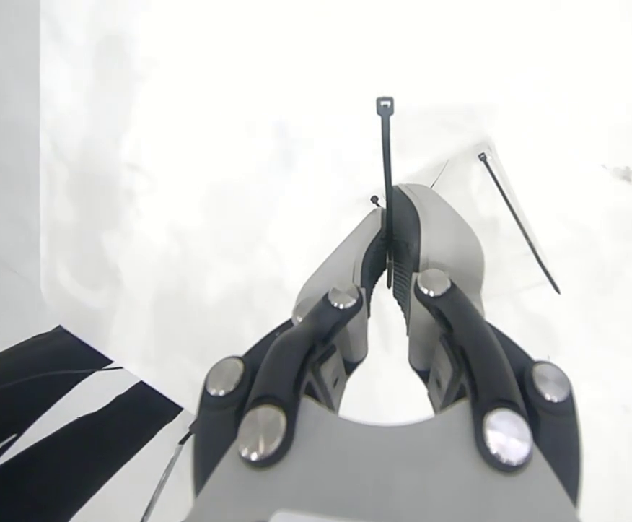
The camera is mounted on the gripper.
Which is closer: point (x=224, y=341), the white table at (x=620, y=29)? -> the white table at (x=620, y=29)
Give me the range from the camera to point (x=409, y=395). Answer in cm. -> roughly 28.9 cm
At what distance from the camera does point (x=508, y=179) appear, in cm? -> roughly 18.6 cm
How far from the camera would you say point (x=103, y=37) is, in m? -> roughly 0.312 m
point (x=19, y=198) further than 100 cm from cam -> yes
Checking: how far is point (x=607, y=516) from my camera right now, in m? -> roughly 0.238 m
